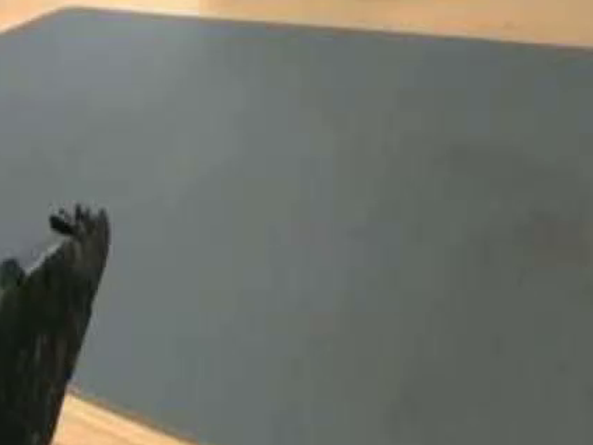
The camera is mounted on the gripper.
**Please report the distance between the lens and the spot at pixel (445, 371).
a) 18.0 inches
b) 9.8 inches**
b)

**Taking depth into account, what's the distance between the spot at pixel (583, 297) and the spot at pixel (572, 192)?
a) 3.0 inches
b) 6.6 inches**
a)

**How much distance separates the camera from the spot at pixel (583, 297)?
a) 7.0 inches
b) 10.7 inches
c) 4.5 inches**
b)

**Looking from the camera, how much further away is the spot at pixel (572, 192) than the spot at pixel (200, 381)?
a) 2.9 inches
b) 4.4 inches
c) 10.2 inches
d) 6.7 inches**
a)

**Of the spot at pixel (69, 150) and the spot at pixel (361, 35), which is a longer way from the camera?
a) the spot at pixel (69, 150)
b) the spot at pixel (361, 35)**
b)

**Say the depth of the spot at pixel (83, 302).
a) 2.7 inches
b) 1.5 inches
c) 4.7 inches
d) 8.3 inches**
c)

